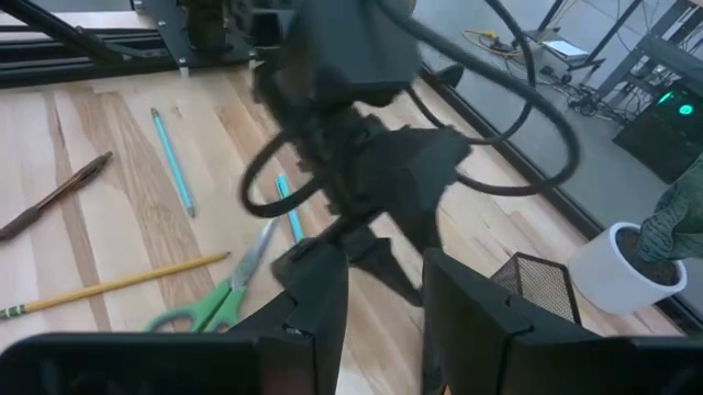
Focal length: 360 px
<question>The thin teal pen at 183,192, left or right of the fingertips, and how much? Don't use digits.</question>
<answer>left eight inches</answer>
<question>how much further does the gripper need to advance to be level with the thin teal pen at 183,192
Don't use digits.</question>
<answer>eleven inches</answer>
